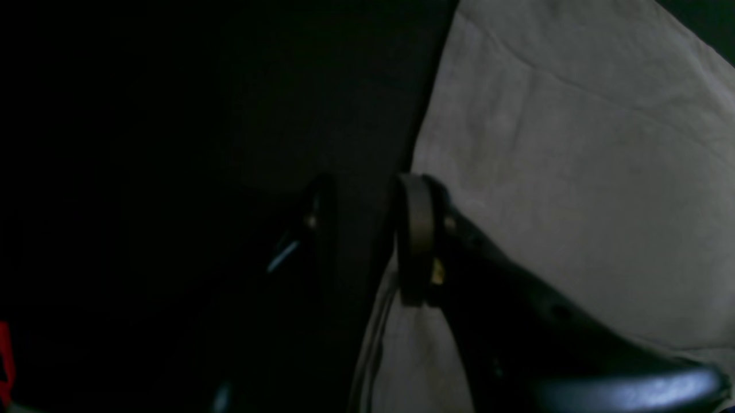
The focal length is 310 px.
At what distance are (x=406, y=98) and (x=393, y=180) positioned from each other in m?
0.051

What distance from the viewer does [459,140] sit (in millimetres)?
204

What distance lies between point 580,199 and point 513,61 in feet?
0.382

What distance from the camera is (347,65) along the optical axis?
0.179 meters

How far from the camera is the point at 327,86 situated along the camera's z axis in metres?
0.178

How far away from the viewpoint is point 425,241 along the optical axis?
0.284 ft

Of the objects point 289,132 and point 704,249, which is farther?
point 704,249

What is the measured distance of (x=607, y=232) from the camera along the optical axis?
24.8 cm

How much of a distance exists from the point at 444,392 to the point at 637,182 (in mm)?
224

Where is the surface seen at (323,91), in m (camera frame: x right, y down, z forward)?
(-0.029, -0.068, 0.178)

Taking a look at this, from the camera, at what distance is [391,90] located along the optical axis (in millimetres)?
188

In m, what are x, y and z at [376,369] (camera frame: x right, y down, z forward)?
(0.002, 0.106, 0.208)

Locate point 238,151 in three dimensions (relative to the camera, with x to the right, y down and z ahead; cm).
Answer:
(-7.4, -3.2, 17.1)

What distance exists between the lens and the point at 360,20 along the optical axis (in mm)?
178

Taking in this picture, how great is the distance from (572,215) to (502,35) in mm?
140

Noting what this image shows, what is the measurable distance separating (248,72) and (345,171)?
0.074 m

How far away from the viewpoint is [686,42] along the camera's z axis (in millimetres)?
242

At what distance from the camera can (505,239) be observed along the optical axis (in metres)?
0.224

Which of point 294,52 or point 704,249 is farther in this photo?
point 704,249

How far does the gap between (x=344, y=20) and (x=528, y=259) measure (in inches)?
8.01

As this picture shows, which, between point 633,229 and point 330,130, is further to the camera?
point 633,229
